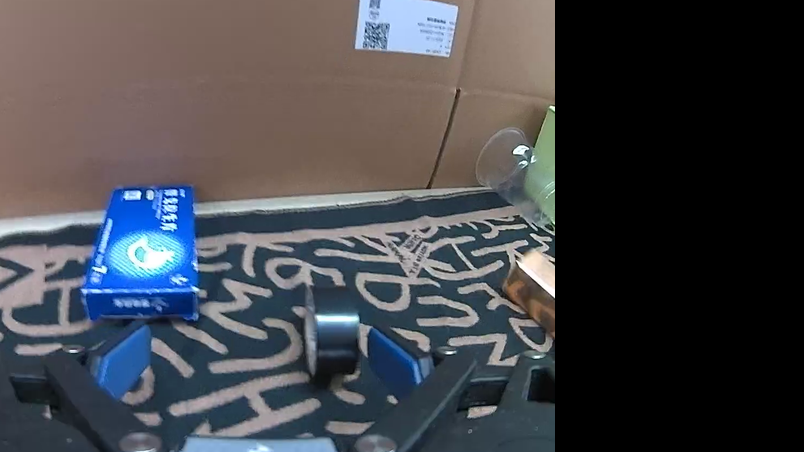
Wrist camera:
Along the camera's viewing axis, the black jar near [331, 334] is 16 cm out.
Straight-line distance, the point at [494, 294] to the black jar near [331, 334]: 14 cm.
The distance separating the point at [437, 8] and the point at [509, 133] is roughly 15 cm.
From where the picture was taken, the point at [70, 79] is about 20 cm away.
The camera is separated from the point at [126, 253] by 20 cm.
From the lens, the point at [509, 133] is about 32 cm away.
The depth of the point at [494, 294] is 23 cm.
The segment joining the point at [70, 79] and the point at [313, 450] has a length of 23 cm.
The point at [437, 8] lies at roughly 23 cm from the camera.
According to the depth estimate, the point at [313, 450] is 6 cm from the camera.
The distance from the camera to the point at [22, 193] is 24 cm.
